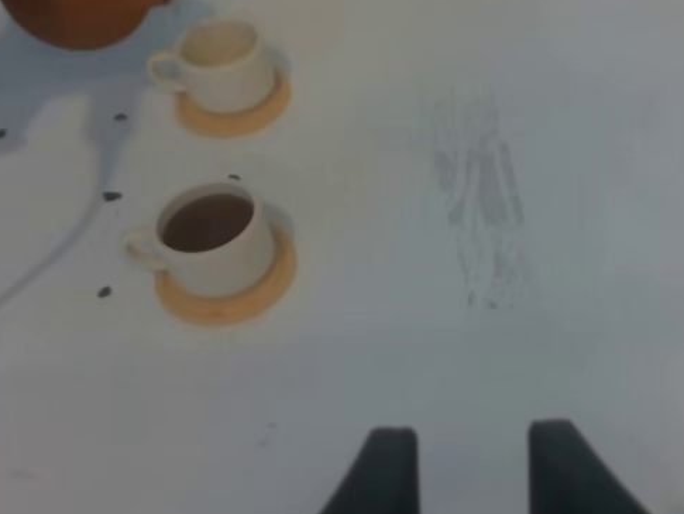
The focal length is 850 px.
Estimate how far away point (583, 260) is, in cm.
42.8
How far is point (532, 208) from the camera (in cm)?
45.5
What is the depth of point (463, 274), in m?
0.429
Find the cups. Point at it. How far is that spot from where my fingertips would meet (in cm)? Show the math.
Where the fingertips would meet: at (464, 465), depth ≈ 12.0 cm
Cups: at (209, 235), depth ≈ 42.4 cm
Forward = object depth − fingertip depth = 42.4 − 12.0 = 30.4 cm
Right of the fingertips ≈ -11.5 cm
Down from the fingertips ≈ -3.7 cm
Straight-line distance = √(forward² + right² + down²) = √(30.4² + (-11.5)² + (-3.7)²) = 32.7 cm
